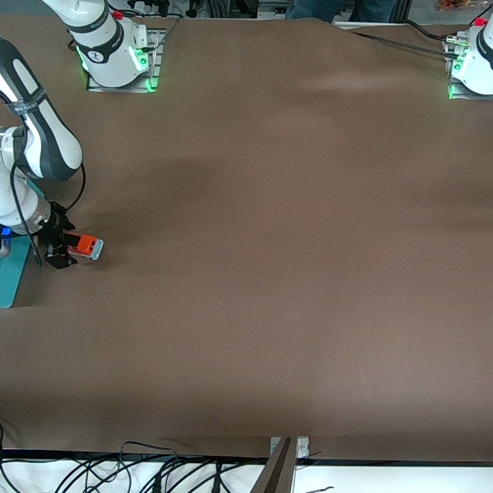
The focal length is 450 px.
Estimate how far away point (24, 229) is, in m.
0.874
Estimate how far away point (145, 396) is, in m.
0.992
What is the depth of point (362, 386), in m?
0.999
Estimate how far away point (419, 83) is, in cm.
125.4
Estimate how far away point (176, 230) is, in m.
1.120
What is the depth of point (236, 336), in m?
1.034
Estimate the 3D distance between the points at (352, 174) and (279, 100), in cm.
29.4
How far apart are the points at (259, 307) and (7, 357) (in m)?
0.587
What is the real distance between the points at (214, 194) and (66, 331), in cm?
47.6
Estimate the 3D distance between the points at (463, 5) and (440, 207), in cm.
157.8
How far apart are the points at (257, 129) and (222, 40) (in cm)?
32.2
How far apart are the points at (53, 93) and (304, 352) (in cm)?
99.6
